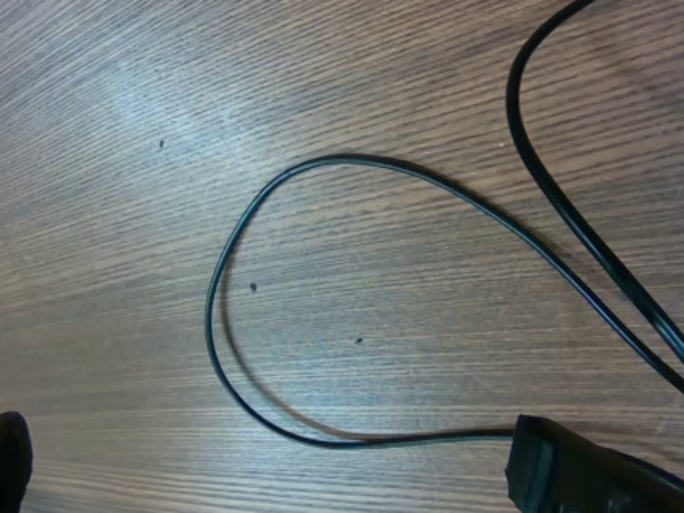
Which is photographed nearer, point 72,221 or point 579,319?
point 579,319

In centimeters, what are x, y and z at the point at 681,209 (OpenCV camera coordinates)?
(10.6, -1.5, 17.2)

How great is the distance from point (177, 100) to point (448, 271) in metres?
0.14

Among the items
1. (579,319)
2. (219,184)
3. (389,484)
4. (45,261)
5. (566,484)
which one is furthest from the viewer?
(45,261)

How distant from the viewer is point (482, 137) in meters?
0.18

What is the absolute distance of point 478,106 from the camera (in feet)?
0.59

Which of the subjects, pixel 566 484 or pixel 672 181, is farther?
pixel 672 181

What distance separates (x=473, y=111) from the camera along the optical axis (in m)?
0.18

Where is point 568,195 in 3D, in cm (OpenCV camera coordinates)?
(7.6, -2.1, 18.1)

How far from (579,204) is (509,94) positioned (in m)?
0.06

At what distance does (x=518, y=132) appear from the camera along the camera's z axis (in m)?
0.13

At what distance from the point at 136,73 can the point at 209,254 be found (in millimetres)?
88

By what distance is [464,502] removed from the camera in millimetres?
236

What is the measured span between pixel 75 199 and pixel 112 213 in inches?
1.00

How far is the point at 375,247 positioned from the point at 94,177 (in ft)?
0.49

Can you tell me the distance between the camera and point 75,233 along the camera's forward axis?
0.26m

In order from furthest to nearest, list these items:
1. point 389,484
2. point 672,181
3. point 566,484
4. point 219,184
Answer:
point 389,484, point 219,184, point 672,181, point 566,484

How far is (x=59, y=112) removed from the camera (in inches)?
9.34

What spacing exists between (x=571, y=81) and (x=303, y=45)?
0.09 meters

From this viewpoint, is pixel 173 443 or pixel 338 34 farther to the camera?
pixel 173 443

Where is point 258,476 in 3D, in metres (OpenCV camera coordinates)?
(-0.046, 0.121, 0.274)

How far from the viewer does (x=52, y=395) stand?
0.31 meters

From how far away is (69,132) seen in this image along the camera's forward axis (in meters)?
0.24
